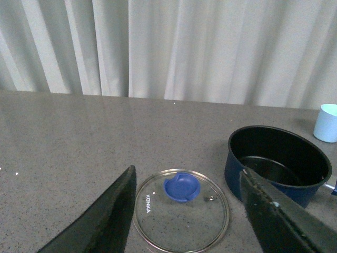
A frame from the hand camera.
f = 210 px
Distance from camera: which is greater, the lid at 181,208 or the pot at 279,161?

The pot sits farther back.

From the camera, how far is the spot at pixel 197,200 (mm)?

It's about 375 millimetres away.

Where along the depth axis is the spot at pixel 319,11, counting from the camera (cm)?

The camera is 55.7 centimetres from the spot at pixel 319,11.

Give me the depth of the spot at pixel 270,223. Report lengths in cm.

I'd say 7.5 centimetres.

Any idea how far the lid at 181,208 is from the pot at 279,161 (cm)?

Straight line: 24.6 centimetres.

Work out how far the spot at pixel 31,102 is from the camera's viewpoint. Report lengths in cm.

The spot at pixel 31,102 sits about 72.1 centimetres away.

